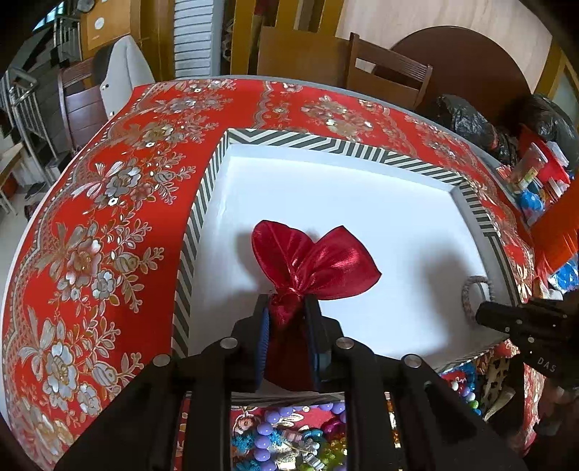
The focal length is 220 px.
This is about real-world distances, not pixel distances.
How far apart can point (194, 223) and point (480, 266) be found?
31.2cm

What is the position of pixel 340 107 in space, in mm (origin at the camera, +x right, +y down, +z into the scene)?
(98, -264, 366)

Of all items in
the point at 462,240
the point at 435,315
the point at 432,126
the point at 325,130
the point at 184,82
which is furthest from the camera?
the point at 432,126

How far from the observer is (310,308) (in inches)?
3.89

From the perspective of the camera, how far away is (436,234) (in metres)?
0.213

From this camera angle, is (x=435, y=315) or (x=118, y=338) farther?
(x=435, y=315)

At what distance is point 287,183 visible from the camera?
213 mm

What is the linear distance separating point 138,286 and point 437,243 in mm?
288

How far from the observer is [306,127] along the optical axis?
294 mm

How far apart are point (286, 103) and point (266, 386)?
39.8cm

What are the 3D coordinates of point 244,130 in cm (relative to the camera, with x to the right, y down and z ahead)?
(-4.6, -11.3, 20.0)

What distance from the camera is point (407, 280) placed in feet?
0.575

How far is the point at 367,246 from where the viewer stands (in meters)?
0.187

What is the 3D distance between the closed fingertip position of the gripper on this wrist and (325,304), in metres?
0.036

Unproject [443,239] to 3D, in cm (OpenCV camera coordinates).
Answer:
(17.6, -0.5, 21.2)

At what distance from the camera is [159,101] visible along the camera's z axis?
1.023 feet

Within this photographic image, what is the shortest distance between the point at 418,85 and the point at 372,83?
9.45 inches

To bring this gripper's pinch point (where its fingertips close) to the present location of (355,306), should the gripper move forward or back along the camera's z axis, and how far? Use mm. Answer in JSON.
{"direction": "forward", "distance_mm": 25}

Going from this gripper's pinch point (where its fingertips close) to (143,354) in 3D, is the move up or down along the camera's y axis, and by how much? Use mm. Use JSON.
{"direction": "down", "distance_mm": 41}

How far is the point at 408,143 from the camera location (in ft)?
1.107

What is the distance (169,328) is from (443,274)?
24.6 centimetres

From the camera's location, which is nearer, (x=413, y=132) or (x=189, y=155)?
(x=189, y=155)

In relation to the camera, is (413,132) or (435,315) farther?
(413,132)

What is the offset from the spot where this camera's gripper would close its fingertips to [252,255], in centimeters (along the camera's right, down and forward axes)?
(-2.8, -2.6, 3.6)

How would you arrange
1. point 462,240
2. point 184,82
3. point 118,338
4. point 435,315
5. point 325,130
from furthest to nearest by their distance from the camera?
point 184,82
point 325,130
point 462,240
point 435,315
point 118,338

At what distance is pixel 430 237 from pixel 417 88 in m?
0.909

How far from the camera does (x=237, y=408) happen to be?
10.8 cm
